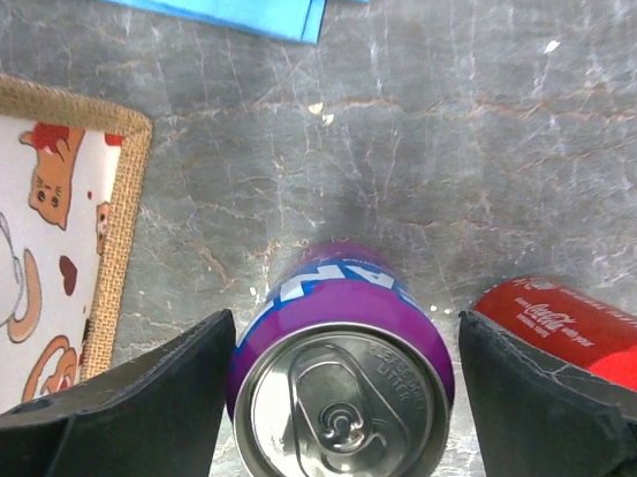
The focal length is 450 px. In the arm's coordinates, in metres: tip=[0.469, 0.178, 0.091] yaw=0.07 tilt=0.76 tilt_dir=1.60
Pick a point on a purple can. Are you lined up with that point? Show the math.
Purple can: pixel (342, 395)
Spot straight below the gripper: (345, 326)
Gap right in the image ≈ -0.001 m
Gap up in the image ≈ -0.007 m
Image right, in the arm's axes = (cos(yaw), sin(yaw)) = (cos(0.07), sin(0.07)) = (0.998, 0.070)
Image up, in the arm's axes = (-sin(yaw), cos(yaw)) = (-0.070, 0.998)
Move = gap right · image right + gap up · image up = -0.001 · (0.998, 0.070) + (-0.007) · (-0.070, 0.998) = (-0.001, -0.007) m
Target = tip + move = (0.469, 0.178) + (-0.001, -0.007) = (0.468, 0.171) m
Distance to move = √((-0.001)² + (-0.007)²) = 0.007 m
Lined up (within 0.02 m)? 0.007 < 0.02, so yes
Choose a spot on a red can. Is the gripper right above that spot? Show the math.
Red can: pixel (593, 332)
Spot straight below the gripper: (345, 326)
Gap right in the image ≈ 0.079 m
Gap up in the image ≈ -0.001 m
Image right, in the arm's axes = (cos(yaw), sin(yaw)) = (cos(0.07), sin(0.07)) = (0.998, 0.070)
Image up, in the arm's axes = (-sin(yaw), cos(yaw)) = (-0.070, 0.998)
Move = gap right · image right + gap up · image up = 0.079 · (0.998, 0.070) + (-0.001) · (-0.070, 0.998) = (0.079, 0.005) m
Target = tip + move = (0.469, 0.178) + (0.079, 0.005) = (0.548, 0.183) m
Distance to move = √(0.079² + 0.005²) = 0.079 m
Lined up (within 0.02 m)? 0.079 ≥ 0.02, so no
